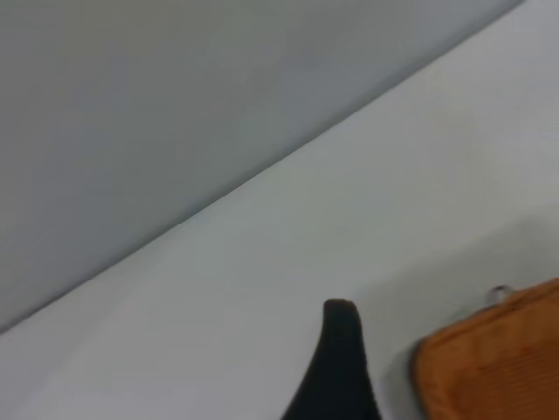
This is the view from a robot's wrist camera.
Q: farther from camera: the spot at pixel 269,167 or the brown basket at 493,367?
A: spot at pixel 269,167
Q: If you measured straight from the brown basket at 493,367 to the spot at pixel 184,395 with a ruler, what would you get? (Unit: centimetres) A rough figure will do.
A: 33
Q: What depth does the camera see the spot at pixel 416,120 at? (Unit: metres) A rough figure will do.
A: 0.70
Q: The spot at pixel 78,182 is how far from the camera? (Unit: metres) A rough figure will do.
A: 0.53
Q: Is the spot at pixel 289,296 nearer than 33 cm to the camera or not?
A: No
